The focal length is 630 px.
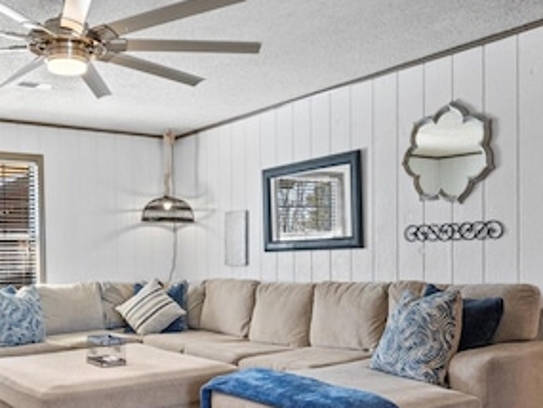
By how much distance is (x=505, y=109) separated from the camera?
13.8ft

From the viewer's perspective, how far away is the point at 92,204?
631cm

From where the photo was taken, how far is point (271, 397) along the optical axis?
3.02 metres

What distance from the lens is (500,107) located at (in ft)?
13.9

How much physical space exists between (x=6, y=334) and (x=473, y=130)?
3.67 m

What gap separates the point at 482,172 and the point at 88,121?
11.8 feet

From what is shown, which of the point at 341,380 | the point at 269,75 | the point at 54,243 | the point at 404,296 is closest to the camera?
the point at 341,380

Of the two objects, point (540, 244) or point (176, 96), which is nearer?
point (540, 244)

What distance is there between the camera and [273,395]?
119 inches

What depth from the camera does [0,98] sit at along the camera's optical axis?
4.94m

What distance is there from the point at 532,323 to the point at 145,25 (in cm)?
270

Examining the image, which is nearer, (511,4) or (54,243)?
(511,4)

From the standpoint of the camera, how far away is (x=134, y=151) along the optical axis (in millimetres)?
6705

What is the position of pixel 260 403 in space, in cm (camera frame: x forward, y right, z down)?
(307, -6, 99)

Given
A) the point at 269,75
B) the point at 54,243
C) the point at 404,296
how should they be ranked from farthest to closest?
the point at 54,243, the point at 269,75, the point at 404,296

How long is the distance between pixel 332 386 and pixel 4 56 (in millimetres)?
2783

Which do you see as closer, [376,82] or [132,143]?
[376,82]

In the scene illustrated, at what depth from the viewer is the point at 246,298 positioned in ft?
17.6

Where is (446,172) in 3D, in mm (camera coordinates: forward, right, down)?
(4460, 1127, -192)

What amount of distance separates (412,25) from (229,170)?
2759 millimetres

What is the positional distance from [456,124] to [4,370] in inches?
131

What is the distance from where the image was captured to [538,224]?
157 inches

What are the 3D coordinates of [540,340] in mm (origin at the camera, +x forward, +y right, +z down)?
(3812, 1486, 786)
